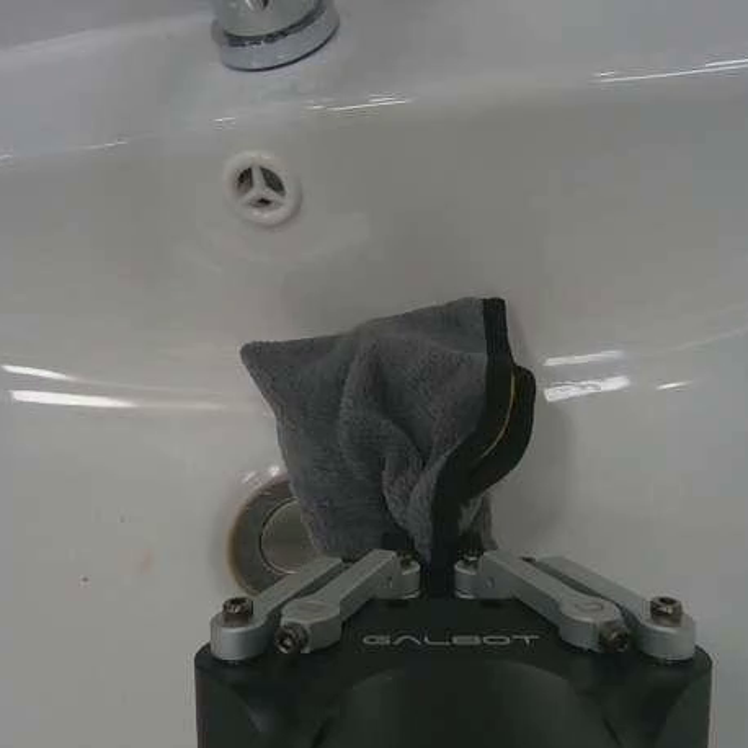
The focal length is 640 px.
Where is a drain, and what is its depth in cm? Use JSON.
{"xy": [262, 187], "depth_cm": 21.6}
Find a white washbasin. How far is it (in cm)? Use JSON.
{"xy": [686, 188], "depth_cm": 19.5}
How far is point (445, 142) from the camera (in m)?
0.201
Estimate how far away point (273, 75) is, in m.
0.219
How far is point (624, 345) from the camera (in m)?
0.240
